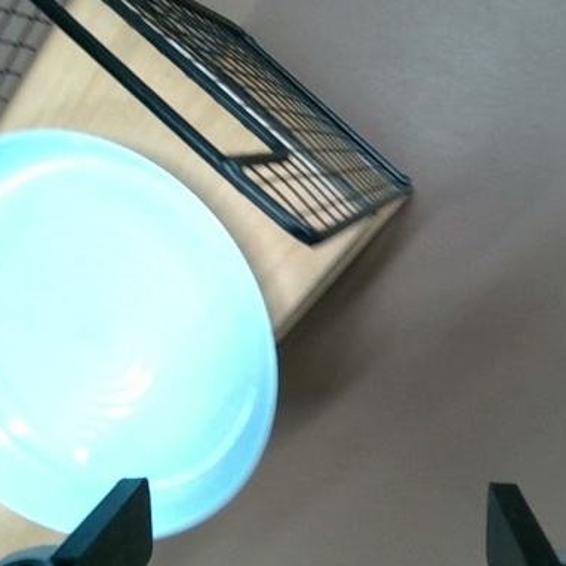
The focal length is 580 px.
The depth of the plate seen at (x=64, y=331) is 10.6 inches.
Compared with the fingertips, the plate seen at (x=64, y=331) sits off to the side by 5.0 inches to the left.
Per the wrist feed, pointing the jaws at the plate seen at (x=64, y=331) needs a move up.
